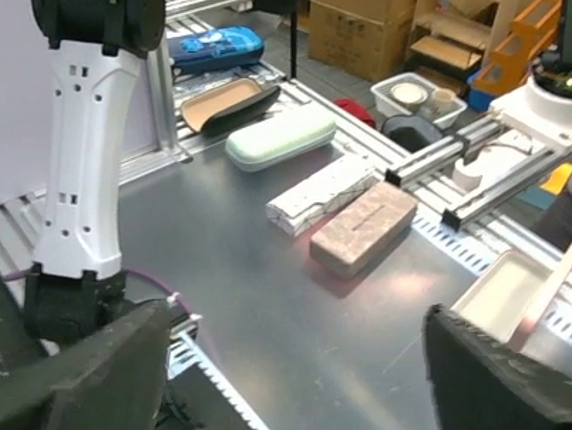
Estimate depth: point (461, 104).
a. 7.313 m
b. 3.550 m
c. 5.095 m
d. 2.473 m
d
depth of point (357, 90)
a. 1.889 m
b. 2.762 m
b
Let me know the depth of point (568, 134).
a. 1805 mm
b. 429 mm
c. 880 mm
c
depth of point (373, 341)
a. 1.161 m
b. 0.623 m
b
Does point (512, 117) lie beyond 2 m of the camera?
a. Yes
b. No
b
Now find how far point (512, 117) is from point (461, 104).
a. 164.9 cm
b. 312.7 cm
a
